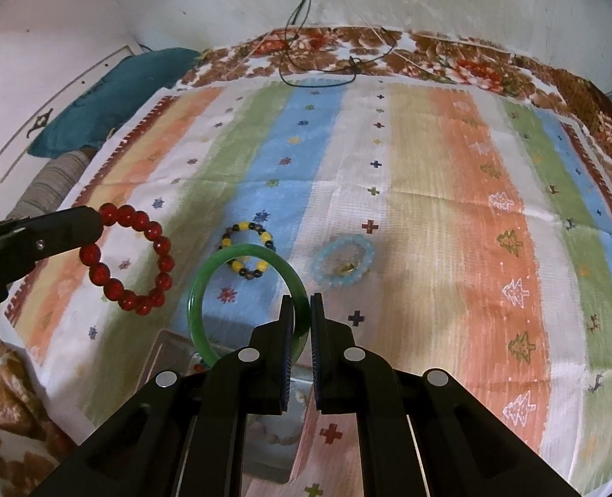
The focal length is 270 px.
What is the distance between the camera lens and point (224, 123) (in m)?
0.50

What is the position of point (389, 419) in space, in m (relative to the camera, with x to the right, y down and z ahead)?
(0.020, 0.042, 0.053)

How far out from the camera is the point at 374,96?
49.0 centimetres

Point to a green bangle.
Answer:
(237, 261)

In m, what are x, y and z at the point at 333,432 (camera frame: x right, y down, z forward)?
(0.024, 0.159, 0.190)

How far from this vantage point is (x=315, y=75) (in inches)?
23.31

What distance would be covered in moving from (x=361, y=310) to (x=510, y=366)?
0.573 ft

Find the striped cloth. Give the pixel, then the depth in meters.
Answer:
(436, 201), 0.313 meters

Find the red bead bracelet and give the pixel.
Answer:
(132, 256)

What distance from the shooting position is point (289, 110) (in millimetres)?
494

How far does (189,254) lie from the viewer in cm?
32.2

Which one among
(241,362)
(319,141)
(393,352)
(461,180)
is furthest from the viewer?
(319,141)

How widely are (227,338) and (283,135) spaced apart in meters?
0.35

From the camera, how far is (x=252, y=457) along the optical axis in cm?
18.2

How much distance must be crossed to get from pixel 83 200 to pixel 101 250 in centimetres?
24.0

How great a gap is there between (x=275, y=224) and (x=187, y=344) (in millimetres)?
180

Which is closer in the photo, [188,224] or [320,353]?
[320,353]

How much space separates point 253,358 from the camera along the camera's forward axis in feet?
0.25

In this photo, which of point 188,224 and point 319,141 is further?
point 319,141

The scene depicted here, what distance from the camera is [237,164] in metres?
0.41
